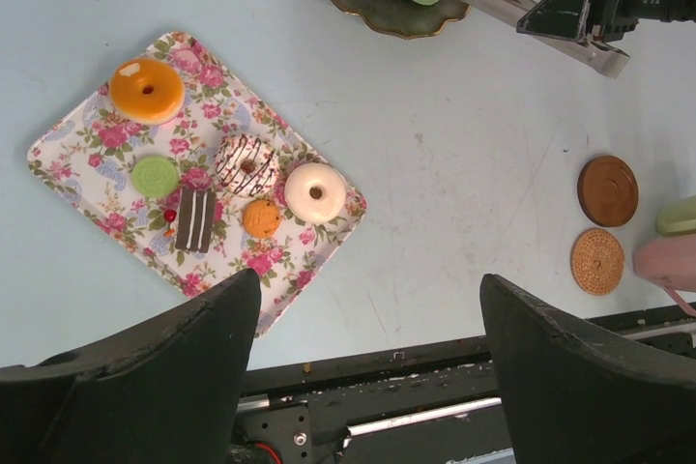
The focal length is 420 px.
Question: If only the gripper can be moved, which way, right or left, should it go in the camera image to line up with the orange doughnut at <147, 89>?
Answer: Left

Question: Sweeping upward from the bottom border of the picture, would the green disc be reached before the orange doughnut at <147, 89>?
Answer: Yes

